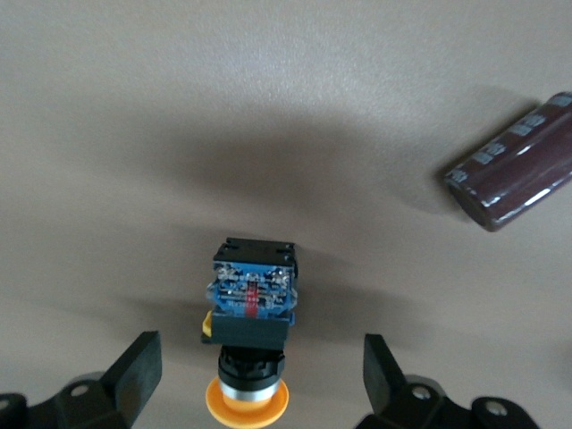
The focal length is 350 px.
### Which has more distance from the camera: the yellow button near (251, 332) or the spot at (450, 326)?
the spot at (450, 326)

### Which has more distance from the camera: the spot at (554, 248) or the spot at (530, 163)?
the spot at (554, 248)

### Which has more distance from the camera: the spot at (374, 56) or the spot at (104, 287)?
the spot at (104, 287)

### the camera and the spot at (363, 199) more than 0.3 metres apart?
no

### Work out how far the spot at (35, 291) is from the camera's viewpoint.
0.174 metres

